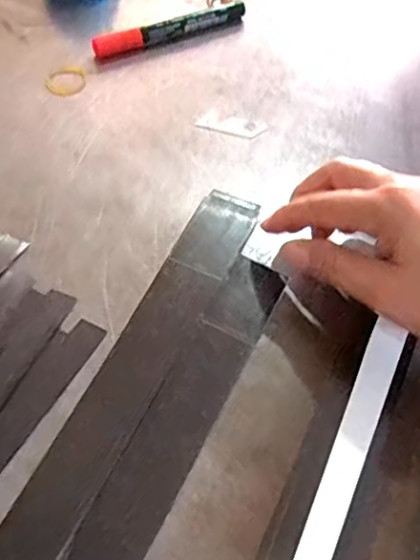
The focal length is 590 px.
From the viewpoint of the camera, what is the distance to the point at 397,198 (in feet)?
0.850

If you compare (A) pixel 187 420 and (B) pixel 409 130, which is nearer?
(A) pixel 187 420

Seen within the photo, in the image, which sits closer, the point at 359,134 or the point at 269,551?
the point at 269,551

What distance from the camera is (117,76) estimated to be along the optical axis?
43.9cm

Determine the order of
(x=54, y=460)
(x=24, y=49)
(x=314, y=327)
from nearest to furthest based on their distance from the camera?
(x=54, y=460)
(x=314, y=327)
(x=24, y=49)

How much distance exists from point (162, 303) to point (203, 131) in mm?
150

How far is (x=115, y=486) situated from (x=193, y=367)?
0.212ft

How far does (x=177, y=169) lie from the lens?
1.255 feet

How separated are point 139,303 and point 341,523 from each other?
0.479ft

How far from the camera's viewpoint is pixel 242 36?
48.8cm

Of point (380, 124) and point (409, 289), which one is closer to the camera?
point (409, 289)

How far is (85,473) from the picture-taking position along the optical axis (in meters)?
0.267

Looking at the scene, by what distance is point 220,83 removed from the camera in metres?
0.439

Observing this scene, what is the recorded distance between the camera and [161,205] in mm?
360

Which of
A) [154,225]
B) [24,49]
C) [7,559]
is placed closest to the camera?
[7,559]

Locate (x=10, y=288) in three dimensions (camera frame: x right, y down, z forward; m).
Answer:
(-0.108, 0.004, 0.323)

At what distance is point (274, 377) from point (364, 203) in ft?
0.317

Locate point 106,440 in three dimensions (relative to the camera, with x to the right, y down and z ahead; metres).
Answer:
(-0.047, 0.073, 0.274)

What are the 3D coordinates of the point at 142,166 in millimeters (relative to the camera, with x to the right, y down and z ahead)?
(-44, -74, 381)

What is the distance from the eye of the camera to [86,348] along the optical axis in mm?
305

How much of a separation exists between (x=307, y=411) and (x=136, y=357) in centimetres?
8.8

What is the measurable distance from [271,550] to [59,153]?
0.888 ft

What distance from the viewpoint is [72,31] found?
1.593ft
